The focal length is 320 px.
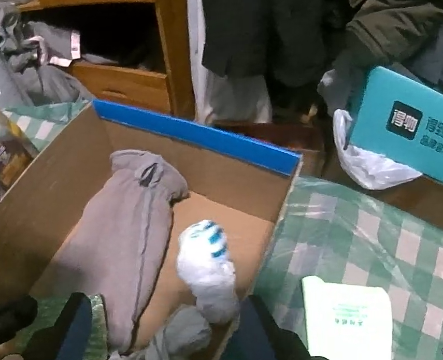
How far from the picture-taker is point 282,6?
1.585 ft

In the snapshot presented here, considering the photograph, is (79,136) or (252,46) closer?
(79,136)

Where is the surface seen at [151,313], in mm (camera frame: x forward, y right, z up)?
(284, -66, -129)

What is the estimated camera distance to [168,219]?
0.33 m

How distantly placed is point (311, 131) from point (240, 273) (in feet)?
1.72

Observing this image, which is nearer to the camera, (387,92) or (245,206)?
(245,206)

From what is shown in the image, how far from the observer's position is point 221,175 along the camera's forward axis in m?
0.32

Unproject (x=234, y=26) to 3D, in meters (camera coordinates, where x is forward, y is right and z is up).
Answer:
(0.500, 0.031, 0.260)

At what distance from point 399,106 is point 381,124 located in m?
0.04

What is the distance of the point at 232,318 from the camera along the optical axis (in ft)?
0.86

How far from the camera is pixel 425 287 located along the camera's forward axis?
29.9cm

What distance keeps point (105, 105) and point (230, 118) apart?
1.719 feet

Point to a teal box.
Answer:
(437, 146)

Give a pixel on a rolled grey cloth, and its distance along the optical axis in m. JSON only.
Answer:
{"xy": [120, 238], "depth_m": 0.295}

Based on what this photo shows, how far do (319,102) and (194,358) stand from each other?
2.593 ft

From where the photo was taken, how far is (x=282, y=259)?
317mm

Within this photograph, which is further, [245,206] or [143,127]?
[245,206]

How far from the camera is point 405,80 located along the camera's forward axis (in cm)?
40.7

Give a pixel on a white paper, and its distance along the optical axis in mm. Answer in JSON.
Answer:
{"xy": [346, 326], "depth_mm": 272}

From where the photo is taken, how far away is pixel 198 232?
0.925 feet
